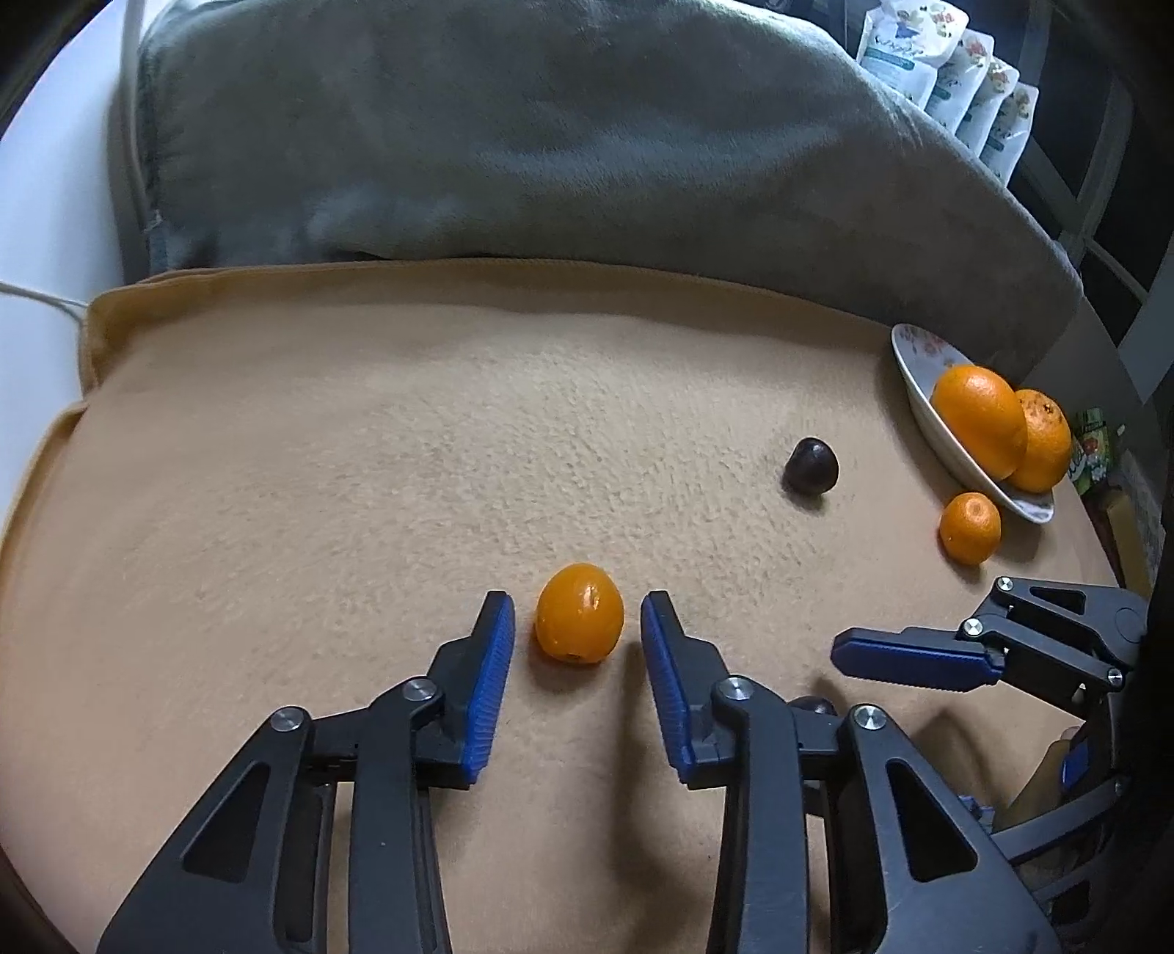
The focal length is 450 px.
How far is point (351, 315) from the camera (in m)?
0.189
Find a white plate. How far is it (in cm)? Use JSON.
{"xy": [916, 366], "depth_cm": 25.3}
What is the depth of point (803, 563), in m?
0.154
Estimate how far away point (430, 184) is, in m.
0.171
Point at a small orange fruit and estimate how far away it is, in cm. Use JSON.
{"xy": [579, 613], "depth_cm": 11.3}
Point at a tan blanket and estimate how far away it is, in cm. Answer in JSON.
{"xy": [330, 478], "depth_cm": 14.1}
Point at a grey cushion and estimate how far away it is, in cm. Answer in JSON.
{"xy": [513, 147], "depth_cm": 16.0}
